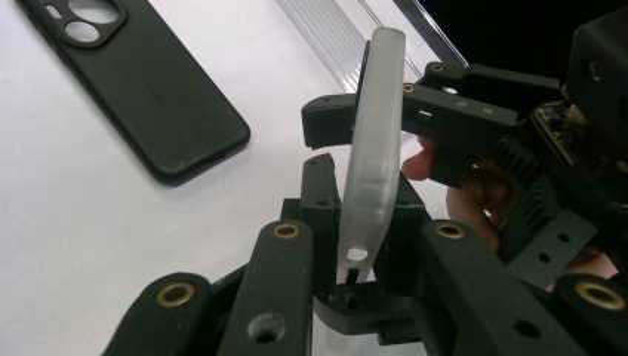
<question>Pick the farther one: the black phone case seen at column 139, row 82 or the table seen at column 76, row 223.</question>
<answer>the black phone case</answer>
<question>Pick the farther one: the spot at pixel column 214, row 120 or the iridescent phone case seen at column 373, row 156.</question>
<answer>the spot at pixel column 214, row 120</answer>
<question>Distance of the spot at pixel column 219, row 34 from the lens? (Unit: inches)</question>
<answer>roughly 11.0 inches</answer>
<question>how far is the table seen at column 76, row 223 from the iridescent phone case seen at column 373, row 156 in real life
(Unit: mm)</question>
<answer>roughly 175 millimeters</answer>
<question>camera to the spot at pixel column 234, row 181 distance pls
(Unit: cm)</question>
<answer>roughly 22.6 centimeters</answer>
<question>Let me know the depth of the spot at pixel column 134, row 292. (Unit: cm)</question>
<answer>roughly 16.9 centimeters</answer>
